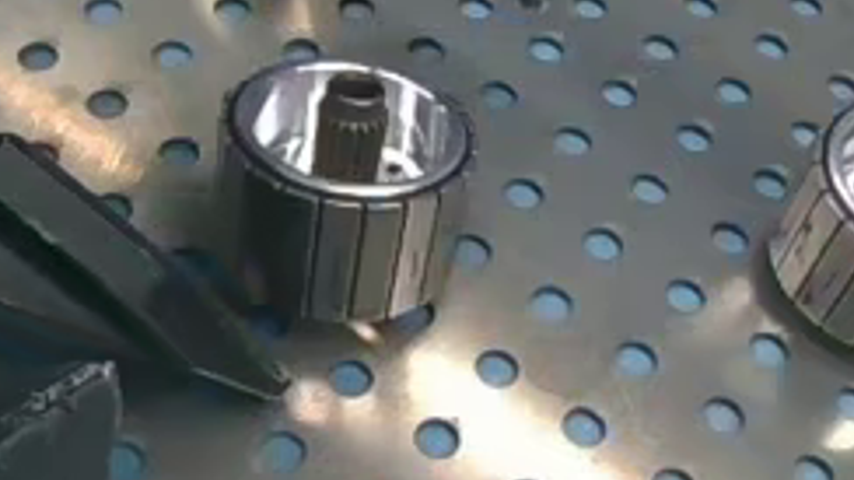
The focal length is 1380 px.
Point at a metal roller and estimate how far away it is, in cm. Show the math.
Location: (344, 159)
Edges: (346, 64), (346, 320)
Size in pixels = 320 - 64 = 256 px
Actual size ≈ 3.7 cm
Distance = focal length × actual size / size in pixels = 1380 × 3.7 / 256 = 19.9 cm
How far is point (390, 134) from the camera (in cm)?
20.2
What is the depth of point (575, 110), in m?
0.243
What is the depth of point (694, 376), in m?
0.215
